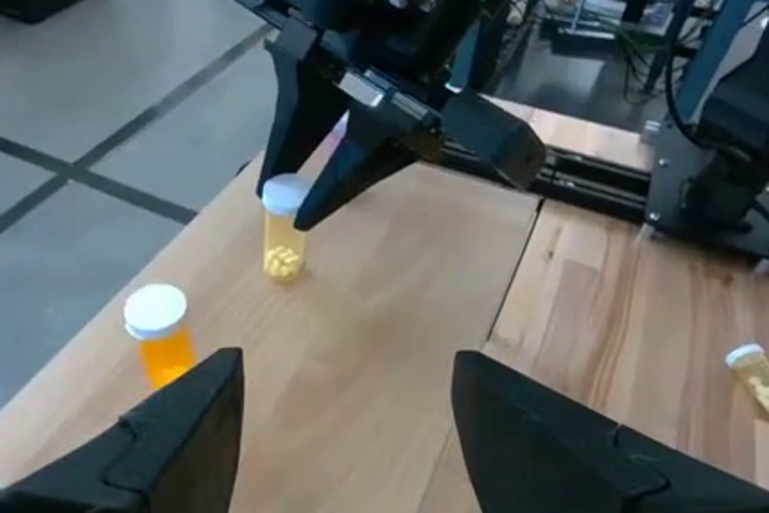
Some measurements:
**Question:** If the yellow bottle at pixel (285, 252) were stacked directly on top of the orange bottle at pixel (160, 336), which way would the yellow bottle at pixel (285, 252) have to shift sideways in the image: left or right?
[A] left
[B] right
**Answer:** [A]

**Question:** Which should a helper touch first if told to work through the objects from left to right in this photo, the yellow bottle at pixel (285, 252) or the orange bottle at pixel (160, 336)?
[A] the yellow bottle
[B] the orange bottle
**Answer:** [B]

**Question:** If you scatter-plot the objects' pixel coordinates on matplotlib's default y-up axes without inverting them, which of the orange bottle at pixel (160, 336) or the yellow bottle at pixel (285, 252) is plotted lower?
[A] the orange bottle
[B] the yellow bottle
**Answer:** [B]

